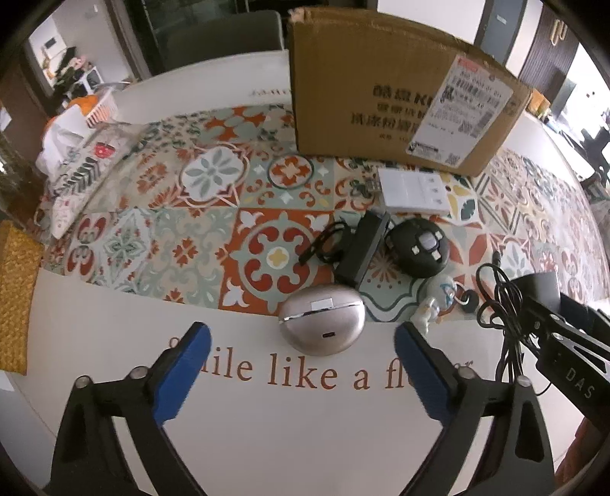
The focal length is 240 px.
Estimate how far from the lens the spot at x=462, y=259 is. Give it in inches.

~7.7 inches.

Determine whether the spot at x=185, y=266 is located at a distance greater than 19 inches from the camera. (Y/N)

N.

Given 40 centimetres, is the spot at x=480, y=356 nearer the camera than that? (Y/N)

Y.

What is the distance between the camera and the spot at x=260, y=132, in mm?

~266 millimetres.

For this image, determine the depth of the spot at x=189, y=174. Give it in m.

~0.245 metres.

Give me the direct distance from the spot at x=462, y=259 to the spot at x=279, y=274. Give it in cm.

~18.0 centimetres.

